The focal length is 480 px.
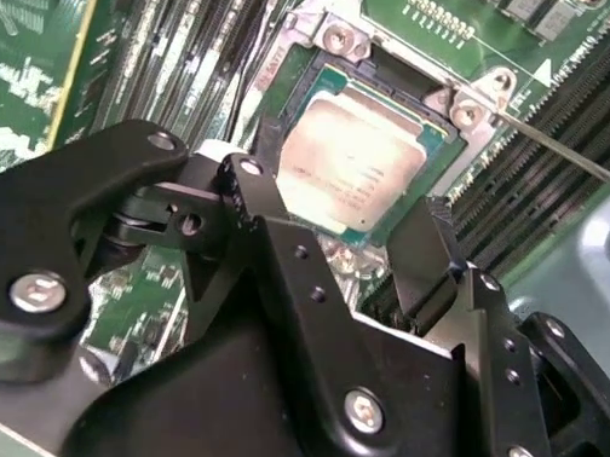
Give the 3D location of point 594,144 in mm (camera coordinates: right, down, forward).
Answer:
(95, -28, 153)

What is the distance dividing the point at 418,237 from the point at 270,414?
89 millimetres

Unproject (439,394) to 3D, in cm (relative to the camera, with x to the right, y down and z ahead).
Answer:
(2.3, 2.9, 8.4)

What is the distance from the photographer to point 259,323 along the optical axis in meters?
0.08

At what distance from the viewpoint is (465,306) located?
0.356 feet

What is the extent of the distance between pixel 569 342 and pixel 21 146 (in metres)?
0.17

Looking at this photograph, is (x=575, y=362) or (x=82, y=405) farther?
(x=575, y=362)

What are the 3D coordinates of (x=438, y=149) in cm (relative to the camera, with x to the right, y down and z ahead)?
(4.4, -2.6, 15.4)

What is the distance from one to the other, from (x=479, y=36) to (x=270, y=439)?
12.3 centimetres

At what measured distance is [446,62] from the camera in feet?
0.46

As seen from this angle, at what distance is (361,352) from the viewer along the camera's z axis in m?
0.07

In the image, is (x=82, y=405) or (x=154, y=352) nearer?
(x=82, y=405)

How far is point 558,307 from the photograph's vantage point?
6.75 inches

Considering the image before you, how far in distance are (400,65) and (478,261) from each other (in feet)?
0.28

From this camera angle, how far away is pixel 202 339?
0.238 ft

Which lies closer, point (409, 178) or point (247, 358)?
point (247, 358)

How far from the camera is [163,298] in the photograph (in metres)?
0.20

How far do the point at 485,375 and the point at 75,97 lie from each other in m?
0.11

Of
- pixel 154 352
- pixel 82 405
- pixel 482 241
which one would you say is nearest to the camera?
pixel 82 405

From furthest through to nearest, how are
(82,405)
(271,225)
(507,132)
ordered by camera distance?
(507,132), (271,225), (82,405)

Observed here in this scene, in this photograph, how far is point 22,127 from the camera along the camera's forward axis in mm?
156

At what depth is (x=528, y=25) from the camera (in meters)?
0.13

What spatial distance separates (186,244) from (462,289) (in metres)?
0.07
